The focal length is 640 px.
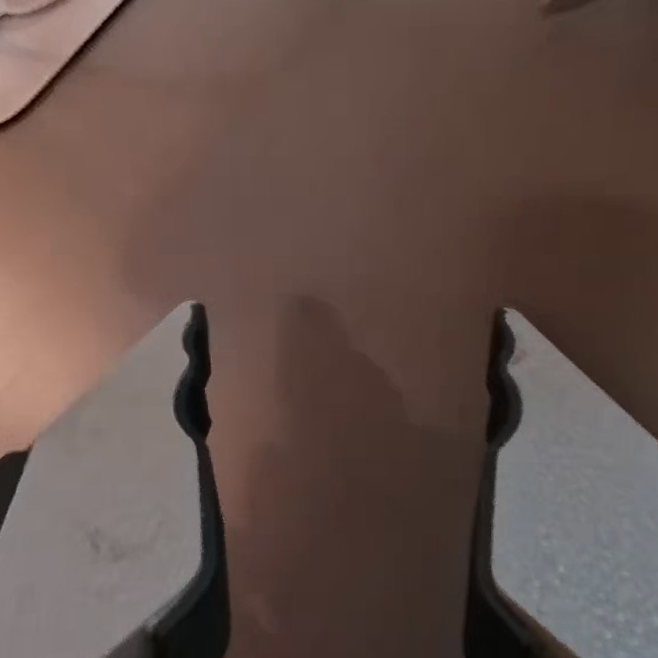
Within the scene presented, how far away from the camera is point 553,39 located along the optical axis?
0.735 feet

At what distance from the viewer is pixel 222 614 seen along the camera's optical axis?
7.8cm

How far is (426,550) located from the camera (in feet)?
0.51

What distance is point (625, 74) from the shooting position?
20.4 cm

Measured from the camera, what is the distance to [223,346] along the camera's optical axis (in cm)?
21.6

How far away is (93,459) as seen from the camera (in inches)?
3.53

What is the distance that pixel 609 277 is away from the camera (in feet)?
0.56

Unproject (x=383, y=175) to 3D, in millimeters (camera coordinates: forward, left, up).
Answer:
(225, -20, 53)

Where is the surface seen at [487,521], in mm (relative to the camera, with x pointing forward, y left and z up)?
(78, -20, -24)

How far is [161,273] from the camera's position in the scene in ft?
0.81

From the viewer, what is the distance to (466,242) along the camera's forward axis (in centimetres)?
19.7
